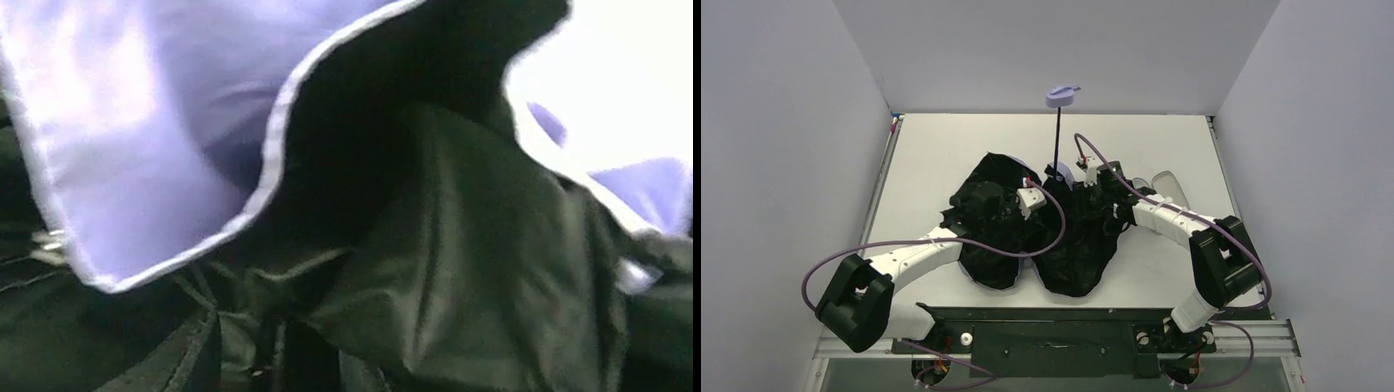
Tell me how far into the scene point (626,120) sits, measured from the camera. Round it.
~7 in.

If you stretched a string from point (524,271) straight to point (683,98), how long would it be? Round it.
~4 in.

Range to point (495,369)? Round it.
~4 in.

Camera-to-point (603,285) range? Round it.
~4 in.

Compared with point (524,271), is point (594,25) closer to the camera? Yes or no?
No.

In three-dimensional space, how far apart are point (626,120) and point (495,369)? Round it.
~4 in.

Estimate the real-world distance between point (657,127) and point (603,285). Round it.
~3 in.

